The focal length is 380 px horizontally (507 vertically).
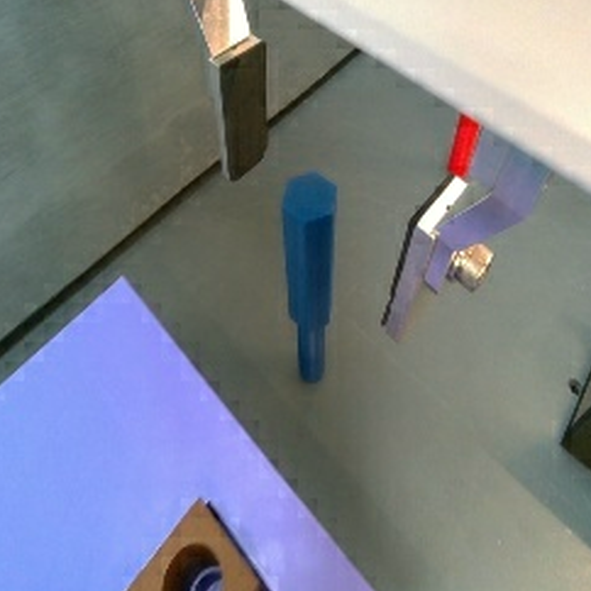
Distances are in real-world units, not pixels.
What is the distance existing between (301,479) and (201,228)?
16.1 cm

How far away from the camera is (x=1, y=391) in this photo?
0.165m

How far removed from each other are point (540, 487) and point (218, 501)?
161 mm

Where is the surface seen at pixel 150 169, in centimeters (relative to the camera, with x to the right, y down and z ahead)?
(-10.9, -7.1, 28.5)

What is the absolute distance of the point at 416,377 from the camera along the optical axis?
0.222 metres

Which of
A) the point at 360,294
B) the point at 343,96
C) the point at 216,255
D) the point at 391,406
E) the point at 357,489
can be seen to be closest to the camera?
the point at 357,489

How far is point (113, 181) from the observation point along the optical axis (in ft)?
0.890

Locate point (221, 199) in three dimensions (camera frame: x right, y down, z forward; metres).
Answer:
(-0.059, -0.057, 0.303)

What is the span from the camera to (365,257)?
26.8 centimetres

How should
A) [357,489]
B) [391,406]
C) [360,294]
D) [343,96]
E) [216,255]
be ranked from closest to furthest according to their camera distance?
1. [357,489]
2. [391,406]
3. [360,294]
4. [216,255]
5. [343,96]

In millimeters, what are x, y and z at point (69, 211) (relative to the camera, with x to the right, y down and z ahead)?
(-153, -43, 256)

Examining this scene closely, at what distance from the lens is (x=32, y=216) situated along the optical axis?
24.5cm

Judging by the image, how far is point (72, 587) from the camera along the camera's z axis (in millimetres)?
128

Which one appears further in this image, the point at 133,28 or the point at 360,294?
the point at 133,28

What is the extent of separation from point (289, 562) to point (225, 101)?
0.406 ft

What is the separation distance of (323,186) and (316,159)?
179mm

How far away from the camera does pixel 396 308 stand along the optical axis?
12.4 centimetres

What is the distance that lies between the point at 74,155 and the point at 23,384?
0.459ft

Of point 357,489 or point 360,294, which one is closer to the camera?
point 357,489

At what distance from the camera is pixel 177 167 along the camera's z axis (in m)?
0.296

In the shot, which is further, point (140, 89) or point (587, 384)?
point (140, 89)

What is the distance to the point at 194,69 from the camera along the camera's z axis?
0.303 m

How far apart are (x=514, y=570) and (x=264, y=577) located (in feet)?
0.400
